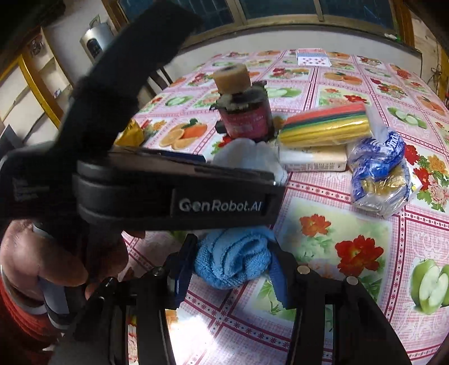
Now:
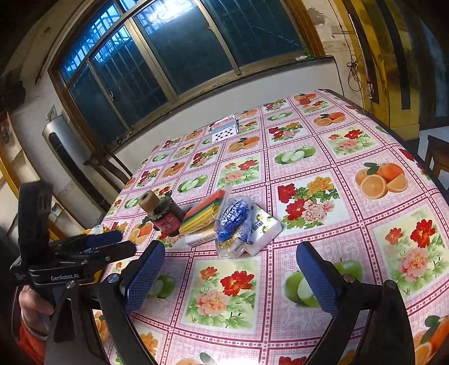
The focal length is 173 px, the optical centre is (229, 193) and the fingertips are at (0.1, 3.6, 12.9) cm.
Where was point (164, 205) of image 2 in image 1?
[253, 94]
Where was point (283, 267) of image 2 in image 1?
[413, 250]
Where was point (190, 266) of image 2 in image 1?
[280, 203]
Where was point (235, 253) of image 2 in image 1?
[388, 207]
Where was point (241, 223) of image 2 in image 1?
[399, 163]
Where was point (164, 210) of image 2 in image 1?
[256, 98]
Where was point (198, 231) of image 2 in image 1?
[308, 150]
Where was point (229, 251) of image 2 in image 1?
[380, 200]
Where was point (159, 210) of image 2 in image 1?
[244, 98]
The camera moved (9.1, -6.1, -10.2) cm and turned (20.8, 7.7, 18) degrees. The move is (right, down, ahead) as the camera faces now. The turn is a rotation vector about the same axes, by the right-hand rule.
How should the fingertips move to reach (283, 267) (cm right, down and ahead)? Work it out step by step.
In image 1: (413, 250)
Lens distortion: too large to triangulate
Estimated depth ≈ 18.1 cm
Right of the camera ≈ 6.4 cm
Down from the camera ≈ 8.6 cm
Offset = (right, down, depth) − fingertips = (6.4, 8.6, 18.1) − (0.1, 3.6, 12.9) = (6.3, 5.0, 5.2) cm
Would the fingertips close on that exact spot? no
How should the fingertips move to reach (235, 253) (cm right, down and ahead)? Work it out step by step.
In image 1: (388, 207)
Lens distortion: too large to triangulate
Estimated depth ≈ 19.3 cm
Right of the camera ≈ 0.8 cm
Down from the camera ≈ 7.0 cm
Offset = (right, down, depth) − fingertips = (0.8, 7.0, 19.3) − (0.1, 3.6, 12.9) = (0.7, 3.4, 6.4) cm
Would the fingertips close on that exact spot? no
